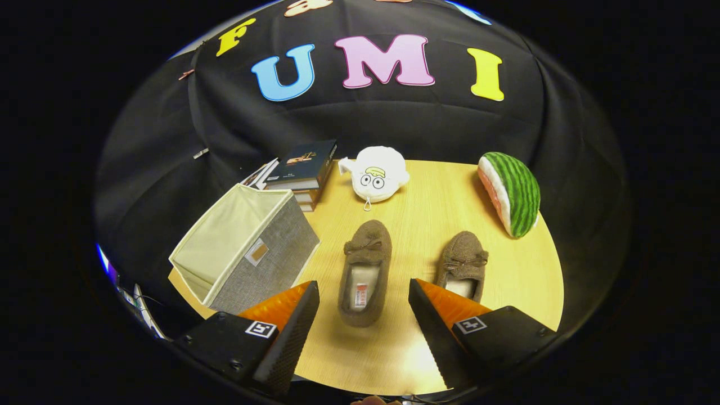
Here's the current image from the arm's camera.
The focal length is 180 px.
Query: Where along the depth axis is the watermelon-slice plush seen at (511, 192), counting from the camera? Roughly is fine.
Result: Estimated at 33 cm.
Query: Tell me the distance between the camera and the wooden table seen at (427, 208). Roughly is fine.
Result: 47 cm or so.
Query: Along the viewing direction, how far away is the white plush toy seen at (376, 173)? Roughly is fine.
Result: That's 47 cm.
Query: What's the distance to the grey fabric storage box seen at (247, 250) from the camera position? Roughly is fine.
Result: It's roughly 22 cm from the lens.
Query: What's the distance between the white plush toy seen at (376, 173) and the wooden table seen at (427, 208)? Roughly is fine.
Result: About 17 cm apart.
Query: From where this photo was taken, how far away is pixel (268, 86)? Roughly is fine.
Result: I'd say 58 cm.
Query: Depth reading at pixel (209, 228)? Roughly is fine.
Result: Roughly 30 cm from the viewpoint.
